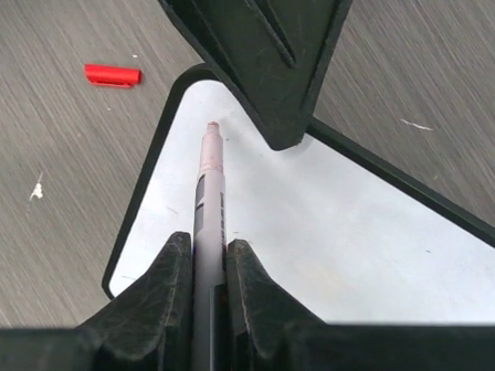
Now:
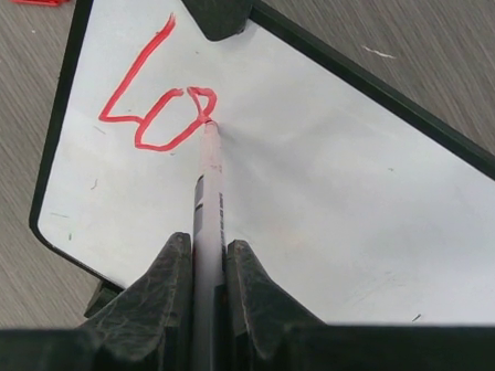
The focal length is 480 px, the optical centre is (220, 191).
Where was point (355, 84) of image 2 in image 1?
[394, 178]
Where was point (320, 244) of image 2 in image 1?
[365, 307]
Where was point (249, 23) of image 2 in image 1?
[305, 136]
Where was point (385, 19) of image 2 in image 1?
[421, 95]
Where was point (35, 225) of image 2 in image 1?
[107, 285]
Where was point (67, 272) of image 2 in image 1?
hidden
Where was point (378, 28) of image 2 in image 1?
[415, 103]
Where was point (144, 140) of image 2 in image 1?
hidden
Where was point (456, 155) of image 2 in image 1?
[483, 237]
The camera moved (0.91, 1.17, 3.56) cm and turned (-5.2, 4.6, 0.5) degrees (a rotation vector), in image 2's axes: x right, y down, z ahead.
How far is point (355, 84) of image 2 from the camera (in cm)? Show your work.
In image 1: (394, 178)
Lens distortion: small
Without the rotation = (394, 178) rotated by (5.2, -4.6, -0.5) degrees = (352, 134)
Disparity in y = 134 - 84 = 50 px
Pixels from centre = 134 - 191 = -57 px
Depth = (focal length × move down - pixels from centre × move ahead) / disparity = (480 × 1.17 - (-57) × 3.56) / 50 = (561.6 - (-202.92)) / 50 = 764.52 / 50 = 15.3 cm
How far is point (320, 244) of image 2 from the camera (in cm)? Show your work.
In image 1: (365, 307)
Lens distortion: small
Without the rotation = (365, 307) rotated by (5.2, -4.6, -0.5) degrees = (323, 259)
Disparity in y = 259 - 244 = 15 px
Pixels from centre = 259 - 191 = 68 px
Depth = (focal length × move down - pixels from centre × move ahead) / disparity = (480 × 1.17 - 68 × 3.56) / 15 = (561.6 - 242.08) / 15 = 319.52 / 15 = 21.3 cm
